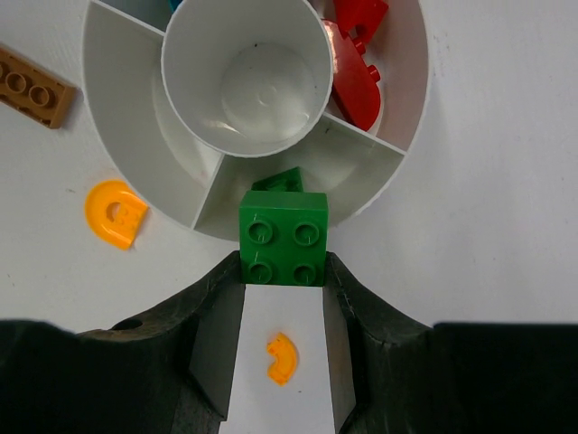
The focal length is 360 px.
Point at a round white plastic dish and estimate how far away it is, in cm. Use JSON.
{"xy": [247, 63], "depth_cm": 21.1}
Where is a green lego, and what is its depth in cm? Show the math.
Location: (284, 223)
Endpoints: (281, 284), (284, 192)
Size in the image = sqrt((284 - 281)^2 + (284 - 192)^2) = 92 px
Real size ≈ 3.6 cm
Depth = focal length * real size / size in the image = 360 * 3.6 / 92 = 14.1 cm
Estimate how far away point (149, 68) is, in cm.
19.9
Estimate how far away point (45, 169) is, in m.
0.254
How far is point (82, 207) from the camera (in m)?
0.260
